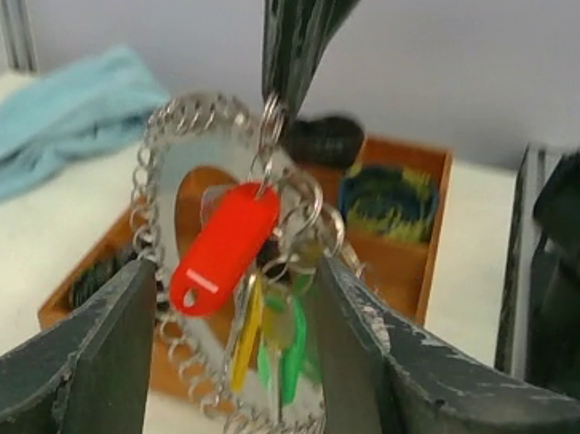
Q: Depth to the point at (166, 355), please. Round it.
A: 41 centimeters
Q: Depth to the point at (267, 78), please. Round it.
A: 19 centimeters
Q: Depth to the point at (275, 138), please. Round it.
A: 20 centimeters
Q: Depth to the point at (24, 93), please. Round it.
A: 69 centimeters
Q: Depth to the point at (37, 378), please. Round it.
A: 8 centimeters
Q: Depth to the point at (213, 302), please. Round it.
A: 19 centimeters
